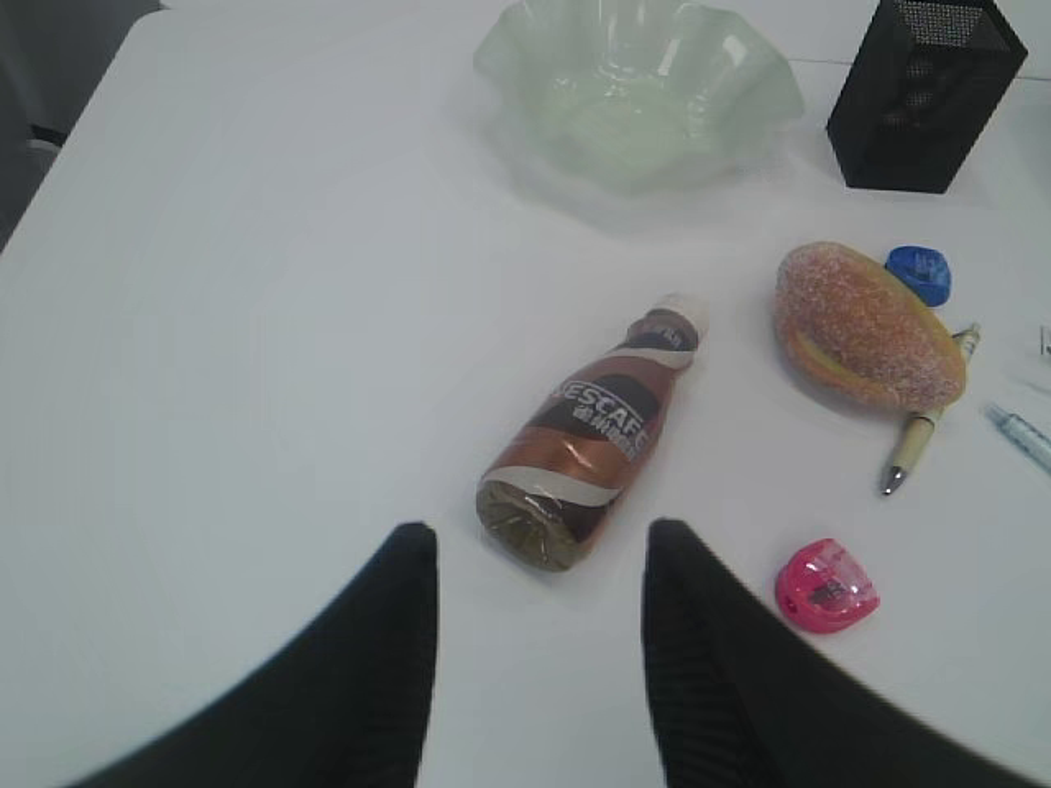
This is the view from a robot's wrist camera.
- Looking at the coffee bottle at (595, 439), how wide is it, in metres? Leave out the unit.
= 0.055
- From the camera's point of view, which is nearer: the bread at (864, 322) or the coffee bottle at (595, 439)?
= coffee bottle
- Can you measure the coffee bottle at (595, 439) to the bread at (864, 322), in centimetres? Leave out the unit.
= 16.1
